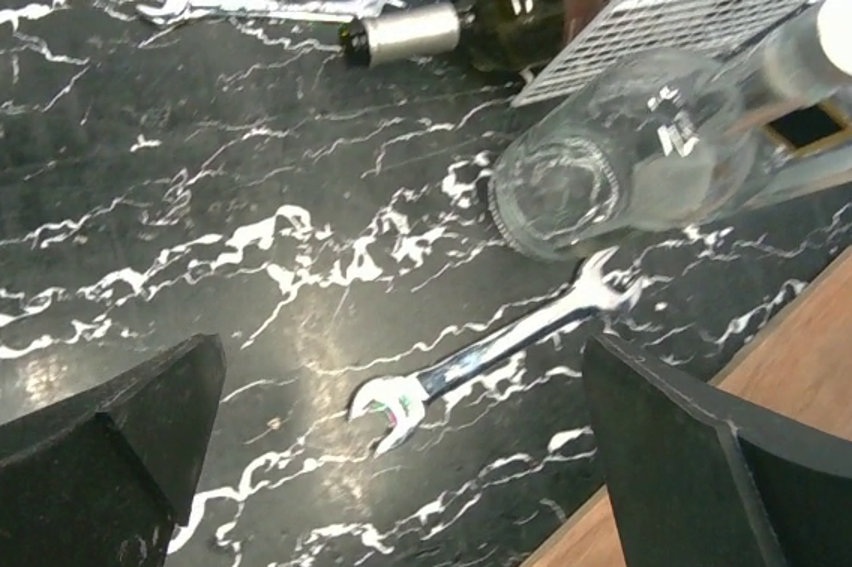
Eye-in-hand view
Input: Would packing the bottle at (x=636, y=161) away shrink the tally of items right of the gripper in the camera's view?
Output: yes
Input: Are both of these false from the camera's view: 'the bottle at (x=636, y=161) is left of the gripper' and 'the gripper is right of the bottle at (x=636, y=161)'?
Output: yes
